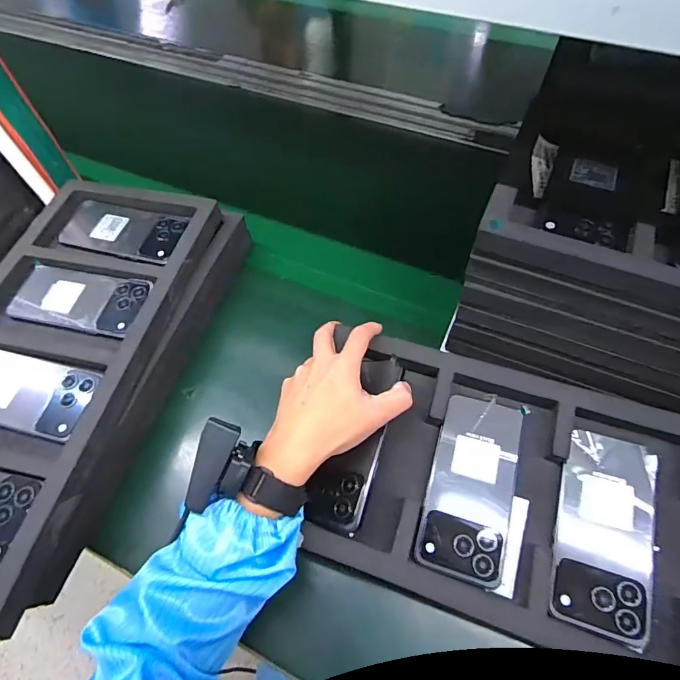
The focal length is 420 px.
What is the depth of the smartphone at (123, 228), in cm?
52.2
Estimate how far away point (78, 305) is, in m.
0.467
